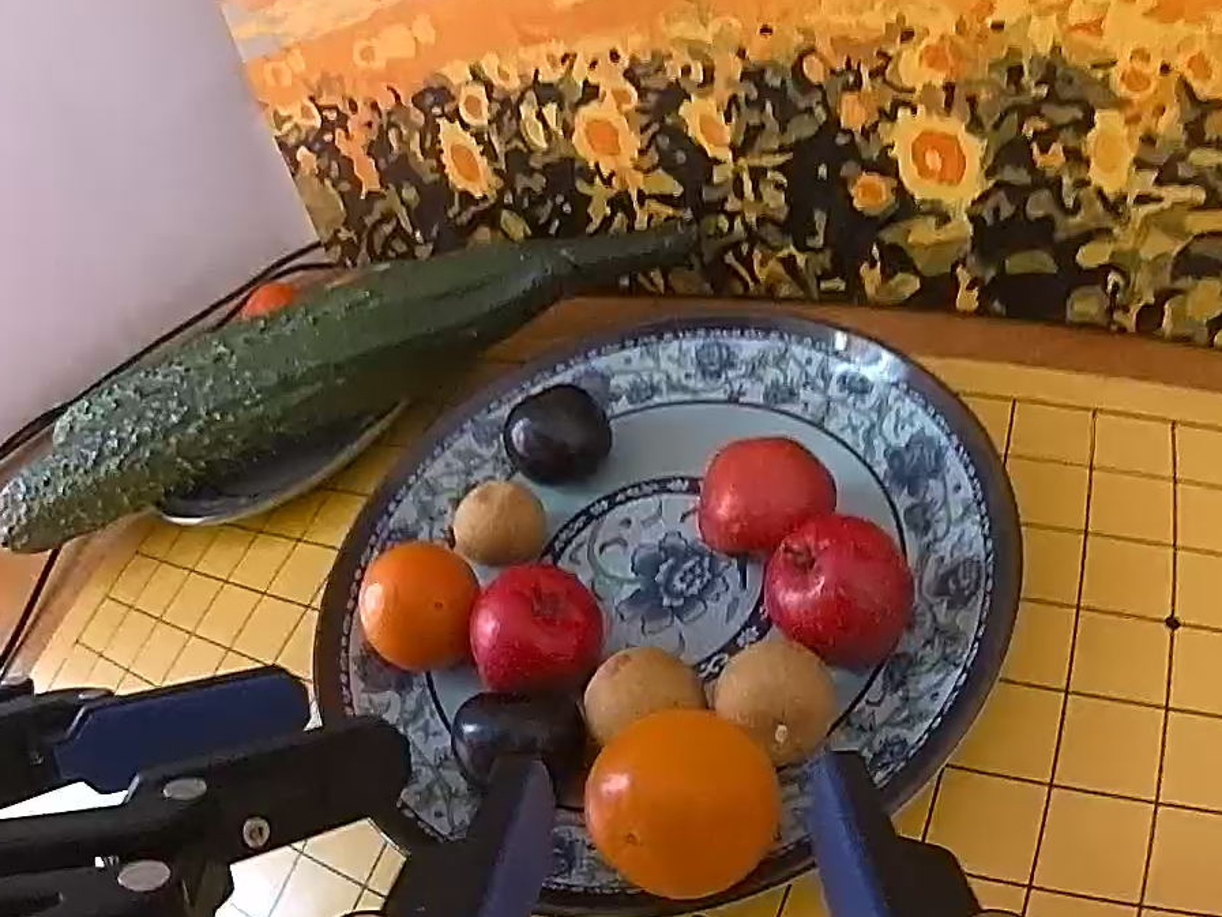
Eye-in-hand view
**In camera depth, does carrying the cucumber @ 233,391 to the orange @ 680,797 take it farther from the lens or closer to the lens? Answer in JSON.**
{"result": "closer"}

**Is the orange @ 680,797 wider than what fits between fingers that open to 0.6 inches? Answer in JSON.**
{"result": true}

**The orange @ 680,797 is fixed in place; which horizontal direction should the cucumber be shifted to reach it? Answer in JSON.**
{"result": "right"}

